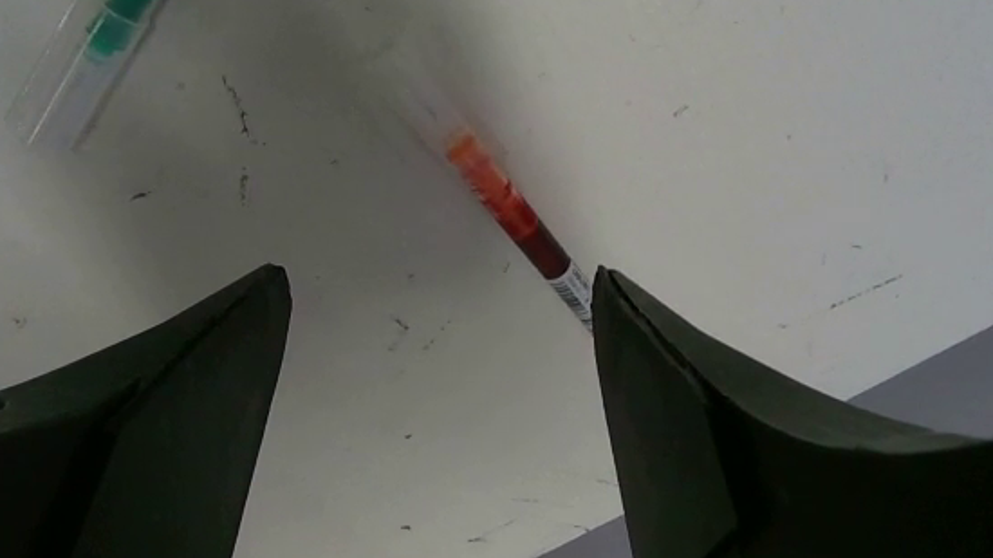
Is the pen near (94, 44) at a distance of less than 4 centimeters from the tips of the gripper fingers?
nope
